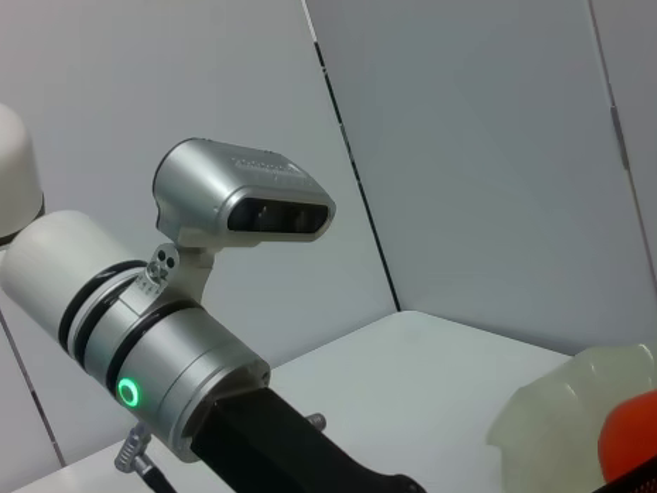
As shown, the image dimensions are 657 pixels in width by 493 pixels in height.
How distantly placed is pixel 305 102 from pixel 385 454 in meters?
0.427

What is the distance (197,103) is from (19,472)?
16.12 inches

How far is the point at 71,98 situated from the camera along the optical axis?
83.9 centimetres

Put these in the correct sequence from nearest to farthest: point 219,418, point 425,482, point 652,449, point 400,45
1. point 219,418
2. point 652,449
3. point 425,482
4. point 400,45

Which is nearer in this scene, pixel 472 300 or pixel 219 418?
pixel 219 418

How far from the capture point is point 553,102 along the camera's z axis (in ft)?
2.160

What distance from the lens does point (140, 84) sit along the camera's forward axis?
867mm

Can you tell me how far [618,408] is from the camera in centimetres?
50.6

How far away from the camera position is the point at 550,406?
22.48 inches

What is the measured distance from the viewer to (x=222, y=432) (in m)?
0.392

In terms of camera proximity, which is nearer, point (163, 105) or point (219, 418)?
point (219, 418)

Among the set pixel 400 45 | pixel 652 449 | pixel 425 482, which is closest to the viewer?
pixel 652 449

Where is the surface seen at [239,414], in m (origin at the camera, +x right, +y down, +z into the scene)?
(-0.041, 0.077, 0.393)

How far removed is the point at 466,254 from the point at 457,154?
111mm

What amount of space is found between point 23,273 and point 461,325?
1.805 ft

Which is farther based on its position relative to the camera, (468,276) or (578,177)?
(468,276)

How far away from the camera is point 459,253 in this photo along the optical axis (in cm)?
86.2

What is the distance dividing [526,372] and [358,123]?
34.4 centimetres

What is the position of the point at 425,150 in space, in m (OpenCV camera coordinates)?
(0.096, -0.095, 0.841)

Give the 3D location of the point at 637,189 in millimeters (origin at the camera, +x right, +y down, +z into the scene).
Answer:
(223, -41, 616)

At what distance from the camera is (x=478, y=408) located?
706 mm

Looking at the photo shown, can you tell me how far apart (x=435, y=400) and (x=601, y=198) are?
227 mm

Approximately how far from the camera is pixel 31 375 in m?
0.854
